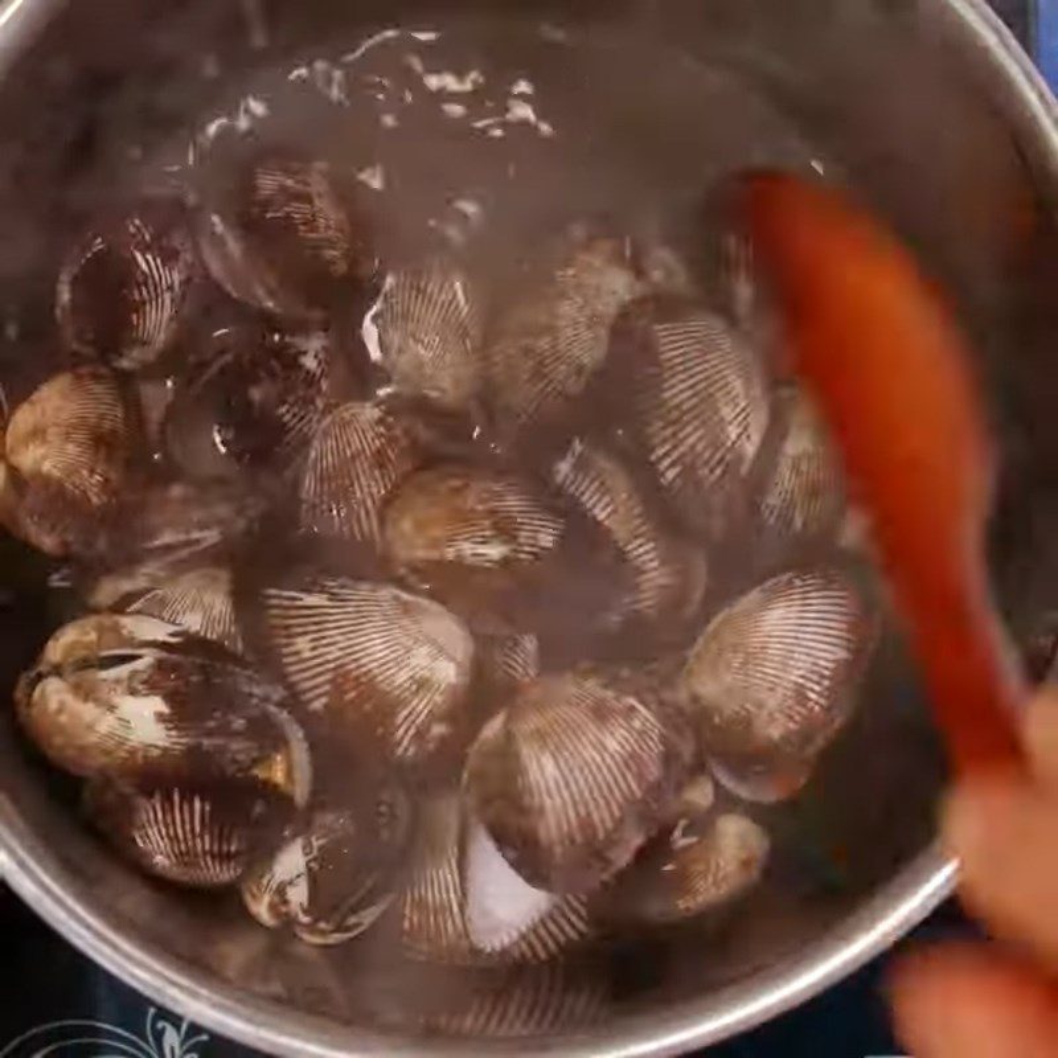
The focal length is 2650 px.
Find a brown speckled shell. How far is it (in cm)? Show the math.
Pixel: (779, 676)
Edges: (721, 779), (837, 570)
Size in pixels = √((837 - 721)² + (779 - 570)²) = 239 px
True size ≈ 4.6 cm
Depth = focal length · true size / size in pixels = 2650 · 4.6 / 239 = 51.0 cm
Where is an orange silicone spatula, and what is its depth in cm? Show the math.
Pixel: (901, 438)
Edges: (811, 184), (1012, 761)
Size in pixels = √((1012 - 811)² + (761 - 184)²) = 611 px
True size ≈ 11.3 cm
Depth = focal length · true size / size in pixels = 2650 · 11.3 / 611 = 49.0 cm
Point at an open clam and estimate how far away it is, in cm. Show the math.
Pixel: (159, 706)
Edges: (24, 675), (304, 746)
Size in pixels = √((304 - 24)² + (746 - 675)²) = 289 px
True size ≈ 5.5 cm
Depth = focal length · true size / size in pixels = 2650 · 5.5 / 289 = 50.4 cm
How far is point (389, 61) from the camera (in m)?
0.58
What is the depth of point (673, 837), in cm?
51.2
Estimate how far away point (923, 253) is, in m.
0.54
